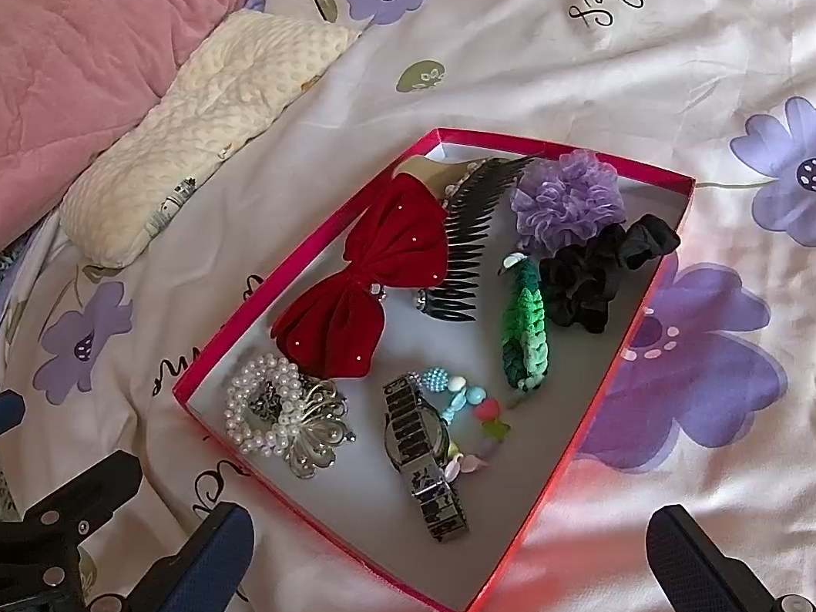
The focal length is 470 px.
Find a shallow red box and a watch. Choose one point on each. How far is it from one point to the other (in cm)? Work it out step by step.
Shallow red box: at (252, 334), depth ≈ 28.2 cm
Watch: at (421, 450), depth ≈ 20.4 cm
Offset in the image plane ≈ 12.6 cm
Depth offset = 28.2 − 20.4 = 7.8 cm
Distance = √(offset in the image plane² + depth offset²) = √(12.6² + 7.8²) = 14.8 cm
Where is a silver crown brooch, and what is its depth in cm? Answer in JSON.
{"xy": [321, 435], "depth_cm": 23.4}
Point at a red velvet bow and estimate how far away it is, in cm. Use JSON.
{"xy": [395, 241], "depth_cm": 25.6}
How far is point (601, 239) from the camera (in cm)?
22.4
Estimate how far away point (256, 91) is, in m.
0.48
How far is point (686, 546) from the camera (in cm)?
8.3
